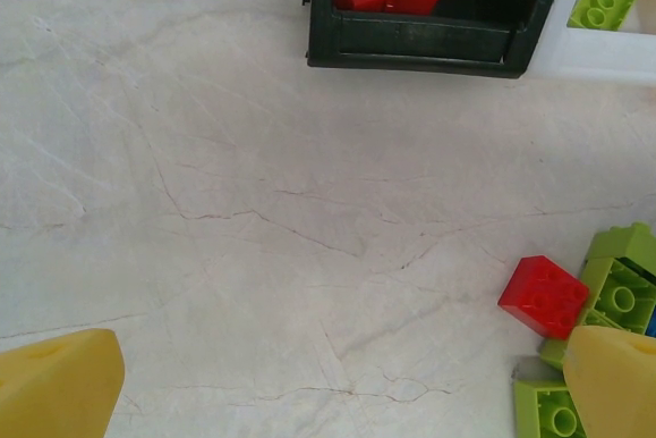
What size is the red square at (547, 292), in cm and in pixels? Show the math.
True size ≈ 3.4 cm
Opposite edges: (526, 324), (563, 270)
Size in pixels = sqrt((563 - 526)^2 + (324 - 270)^2) = 65 px
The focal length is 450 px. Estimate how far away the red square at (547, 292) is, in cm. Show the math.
Distance from the camera = focal length * true size / size in pixels = 450 * 3.4 / 65 = 23.5 cm
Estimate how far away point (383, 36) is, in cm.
22.4
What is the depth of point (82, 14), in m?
0.24
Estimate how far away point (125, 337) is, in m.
0.21
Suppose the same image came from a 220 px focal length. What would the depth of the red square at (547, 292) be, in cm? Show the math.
Distance from the camera = focal length * true size / size in pixels = 220 * 3.4 / 65 = 11.5 cm
